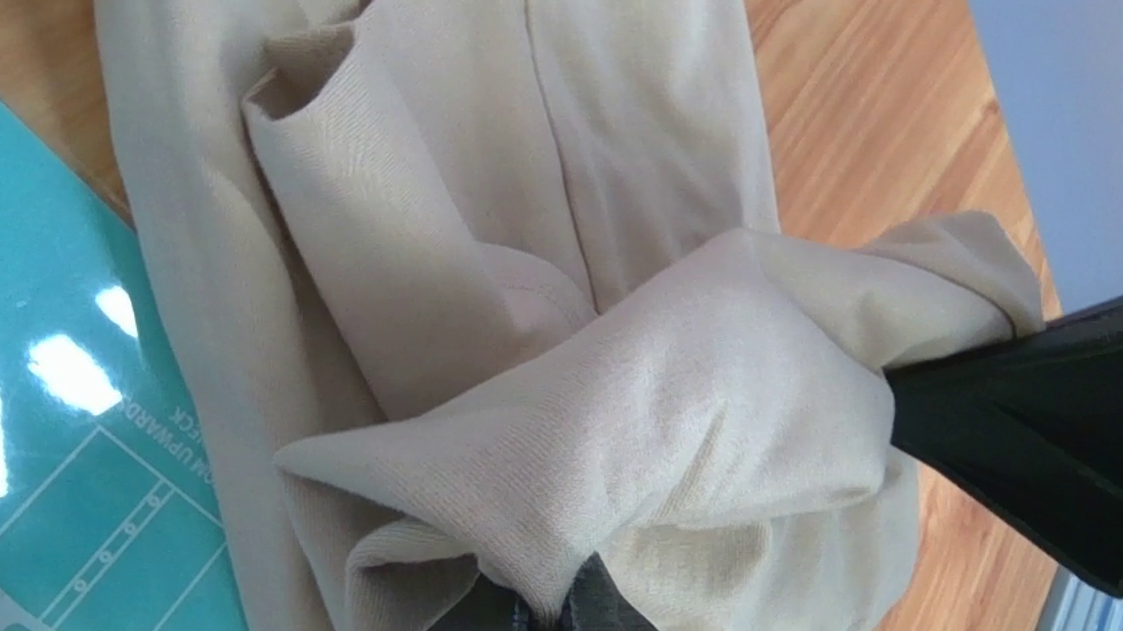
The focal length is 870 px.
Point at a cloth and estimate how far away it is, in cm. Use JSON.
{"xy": [530, 366], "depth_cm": 13.6}
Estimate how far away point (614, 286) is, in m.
0.240
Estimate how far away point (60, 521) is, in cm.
16.5
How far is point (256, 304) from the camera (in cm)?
17.4
